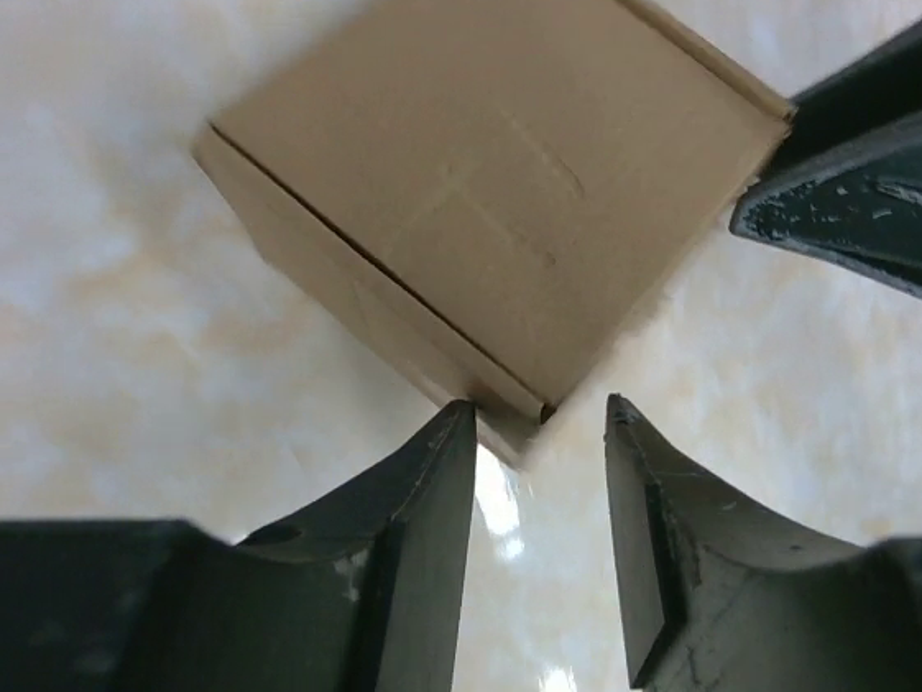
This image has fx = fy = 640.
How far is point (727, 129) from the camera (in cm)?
16.2
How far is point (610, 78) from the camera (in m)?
0.162
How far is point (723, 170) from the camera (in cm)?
15.7
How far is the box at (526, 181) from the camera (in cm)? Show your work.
Real size ≈ 10.0 cm
Edges: (344, 27), (653, 288)
Size in the image = sqrt((653 - 344)^2 + (288 - 27)^2) = 404 px
Distance from the camera = focal length * real size / size in the image = 640 * 10.0 / 404 = 15.8 cm
